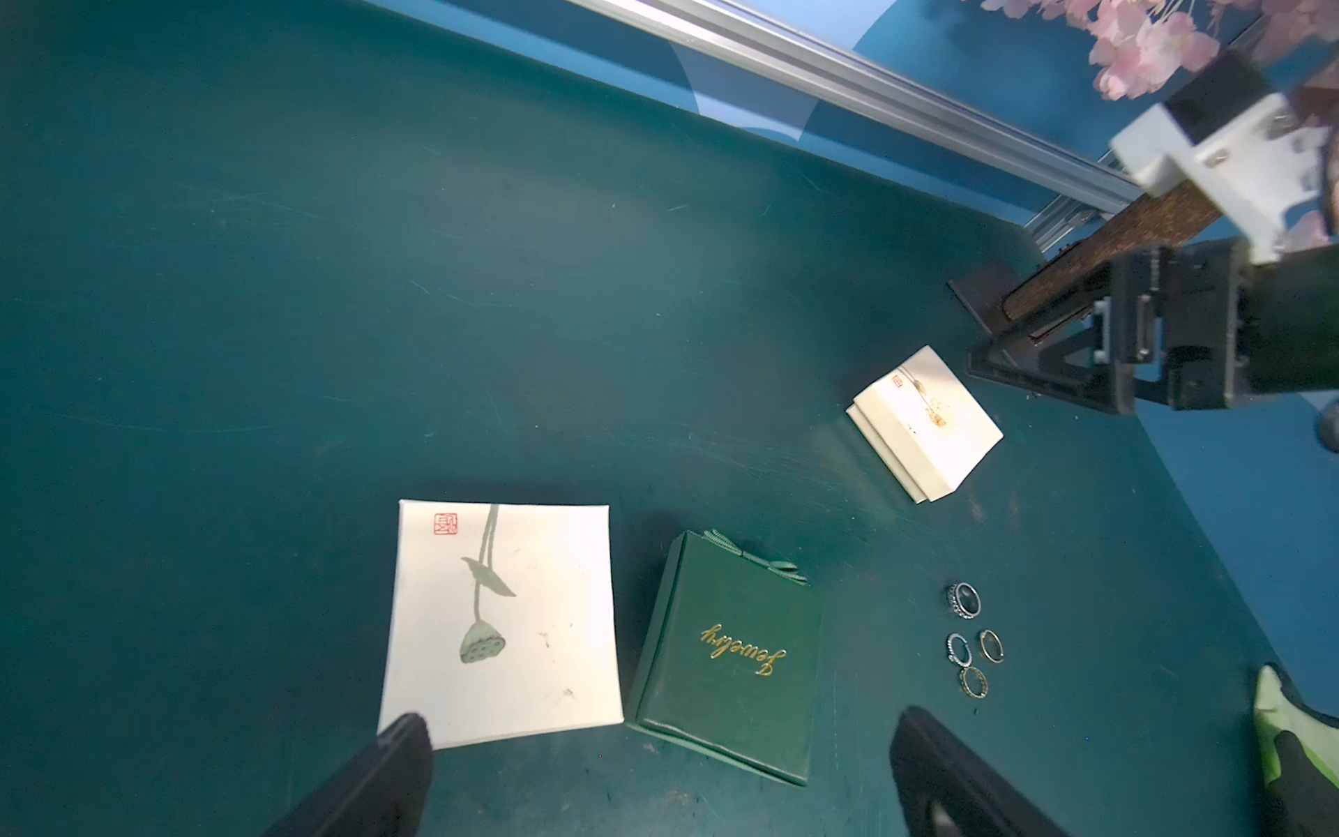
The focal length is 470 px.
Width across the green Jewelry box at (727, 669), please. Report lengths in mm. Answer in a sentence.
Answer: To grasp the green Jewelry box at (727, 669), the gripper must open about 84 millimeters.
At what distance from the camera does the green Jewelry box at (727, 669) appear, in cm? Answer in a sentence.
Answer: The green Jewelry box at (727, 669) has a depth from the camera of 20.8 centimeters.
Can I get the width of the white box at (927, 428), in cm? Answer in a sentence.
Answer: The physical width of the white box at (927, 428) comes out to 8.4 centimeters.
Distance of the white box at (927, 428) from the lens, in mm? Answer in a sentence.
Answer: From the viewpoint of this photo, the white box at (927, 428) is 321 millimeters away.
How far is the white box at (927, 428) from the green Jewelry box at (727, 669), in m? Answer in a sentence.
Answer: Taking depth into account, the white box at (927, 428) and the green Jewelry box at (727, 669) are 0.216 meters apart.
